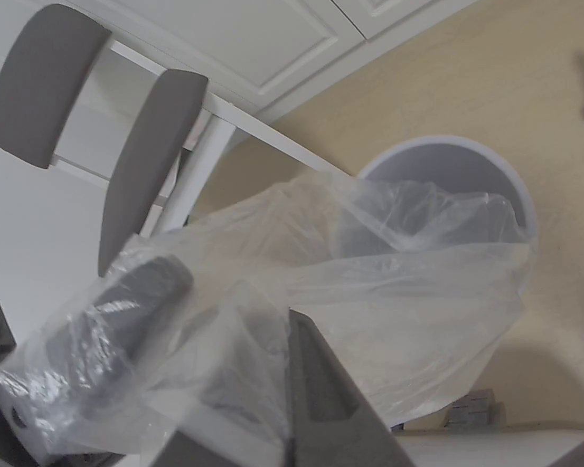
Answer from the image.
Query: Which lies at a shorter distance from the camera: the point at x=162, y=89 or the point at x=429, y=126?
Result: That's the point at x=162, y=89.
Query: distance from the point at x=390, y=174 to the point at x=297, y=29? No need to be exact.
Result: The distance is about 468 mm.
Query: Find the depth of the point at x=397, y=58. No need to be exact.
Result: The point at x=397, y=58 sits about 591 mm away.
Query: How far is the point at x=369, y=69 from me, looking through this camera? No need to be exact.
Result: Roughly 652 mm from the viewpoint.
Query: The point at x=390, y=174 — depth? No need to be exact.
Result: The camera is 341 mm from the point at x=390, y=174.
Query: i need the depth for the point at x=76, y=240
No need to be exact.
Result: It's about 830 mm away.
